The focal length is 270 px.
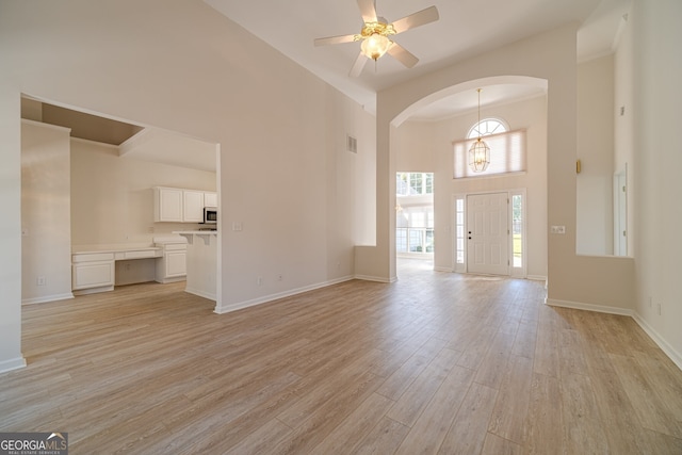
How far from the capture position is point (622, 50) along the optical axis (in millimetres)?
4195

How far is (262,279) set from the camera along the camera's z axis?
4.30 meters

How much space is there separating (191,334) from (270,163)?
272 centimetres

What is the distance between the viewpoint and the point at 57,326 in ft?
10.7

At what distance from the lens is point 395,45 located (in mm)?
3039

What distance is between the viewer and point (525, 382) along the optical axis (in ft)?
6.63

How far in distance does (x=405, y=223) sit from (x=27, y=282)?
10707mm

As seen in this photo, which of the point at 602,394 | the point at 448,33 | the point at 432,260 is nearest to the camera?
the point at 602,394

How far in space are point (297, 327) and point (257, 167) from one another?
251 cm

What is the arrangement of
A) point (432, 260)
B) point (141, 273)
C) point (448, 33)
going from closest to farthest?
point (448, 33) < point (141, 273) < point (432, 260)

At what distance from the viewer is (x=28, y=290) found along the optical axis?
13.8 feet

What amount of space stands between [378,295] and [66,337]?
13.4ft

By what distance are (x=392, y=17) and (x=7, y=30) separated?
412 centimetres

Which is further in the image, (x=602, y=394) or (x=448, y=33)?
(x=448, y=33)

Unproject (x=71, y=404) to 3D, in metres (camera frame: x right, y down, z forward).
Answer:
(-1.82, 1.20, 1.80)

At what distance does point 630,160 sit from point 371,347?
14.6ft

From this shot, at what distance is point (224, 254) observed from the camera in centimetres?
378

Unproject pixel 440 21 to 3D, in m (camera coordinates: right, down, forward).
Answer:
(1.43, -2.96, 3.84)

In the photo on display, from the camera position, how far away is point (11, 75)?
7.41 ft

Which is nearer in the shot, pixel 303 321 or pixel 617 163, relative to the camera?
pixel 303 321

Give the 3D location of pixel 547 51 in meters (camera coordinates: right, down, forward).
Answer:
(3.12, -2.66, 4.04)

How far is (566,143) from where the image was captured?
3.91 meters

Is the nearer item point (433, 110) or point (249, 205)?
point (249, 205)
